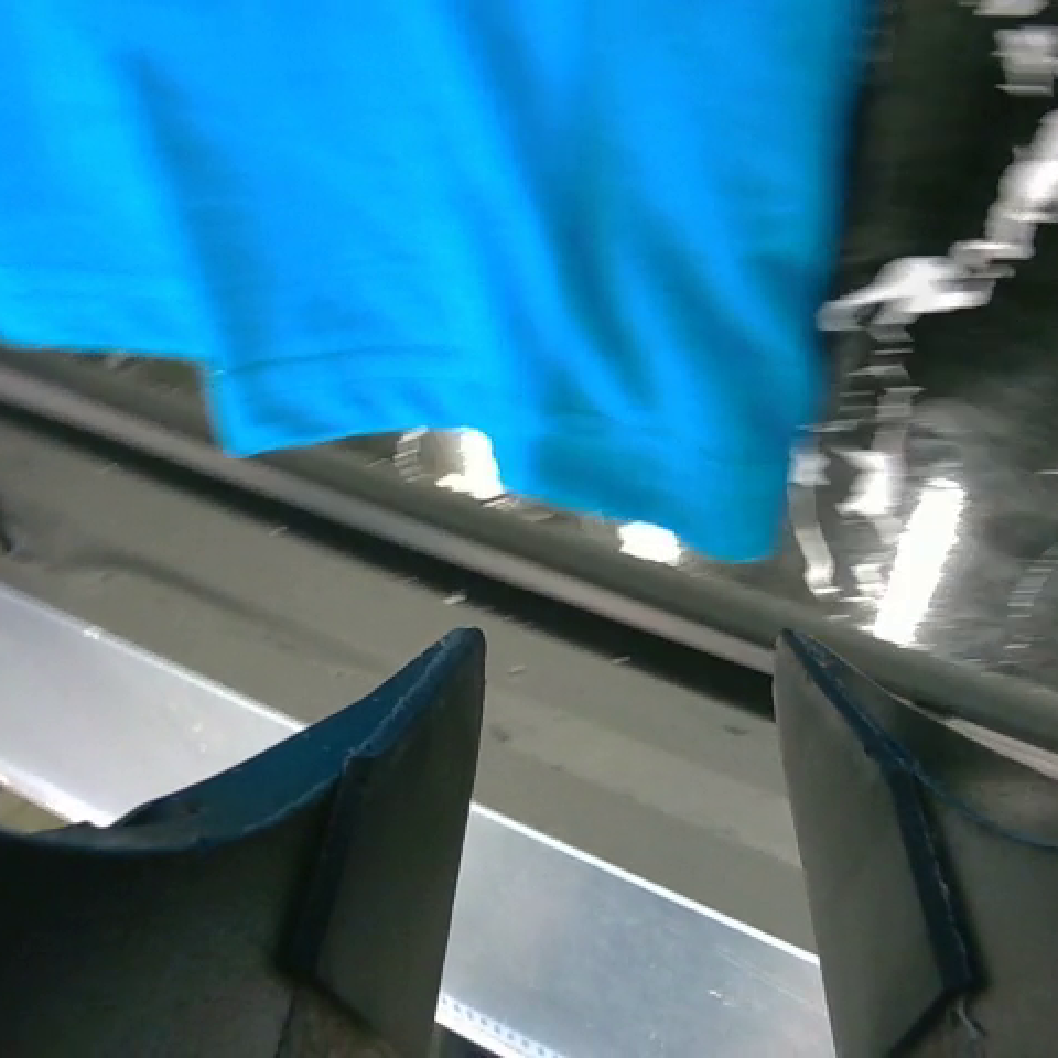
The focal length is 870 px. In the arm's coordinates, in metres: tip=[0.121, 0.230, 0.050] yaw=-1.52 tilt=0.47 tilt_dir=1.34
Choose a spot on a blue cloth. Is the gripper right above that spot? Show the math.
Blue cloth: pixel (532, 221)
Going straight down, the gripper lands at: (719, 504)
Error right in the image ≈ -0.028 m
Error up in the image ≈ 0.060 m
Image right, in the arm's axes = (cos(yaw), sin(yaw)) = (cos(-1.52), sin(-1.52)) = (0.051, -0.999)
Image up, in the arm's axes = (-sin(yaw), cos(yaw)) = (0.999, 0.051)
Move = error right × image right + error up × image up = -0.028 × (0.051, -0.999) + 0.060 × (0.999, 0.051) = (0.059, 0.031) m
Target = tip + move = (0.121, 0.230) + (0.059, 0.031) = (0.180, 0.261) m
Length of the move = √(0.059² + 0.031²) = 0.067 m
Lined up (within 0.02 m)? 0.067 ≥ 0.02, so no
